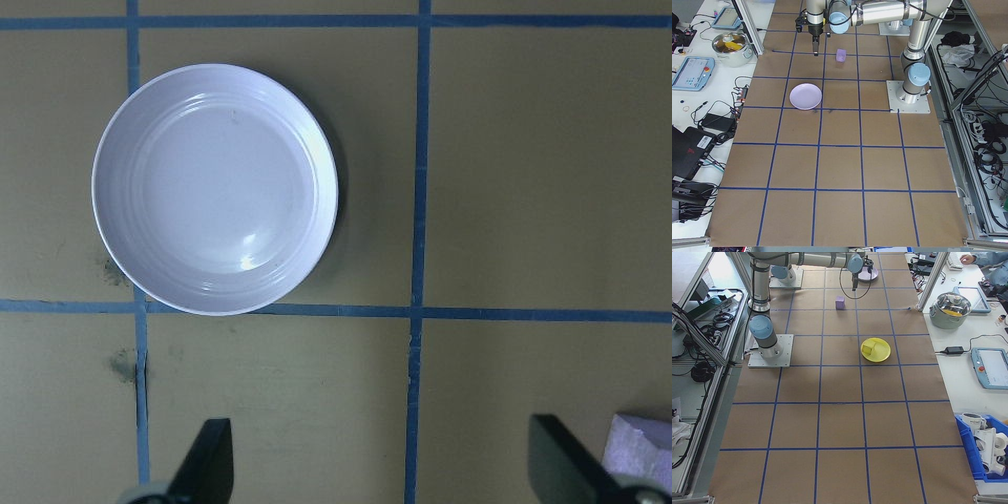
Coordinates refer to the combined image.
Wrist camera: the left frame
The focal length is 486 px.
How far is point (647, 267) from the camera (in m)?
0.404
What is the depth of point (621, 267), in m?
0.405
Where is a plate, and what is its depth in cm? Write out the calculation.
Location: (216, 190)
Edge pixels: (215, 64), (215, 315)
Size in pixels = 315 - 64 = 251 px
Physical size ~ 19.9 cm
Distance = focal length * physical size / size in pixels = 486 * 19.9 / 251 = 38.5 cm
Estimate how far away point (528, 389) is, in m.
0.419
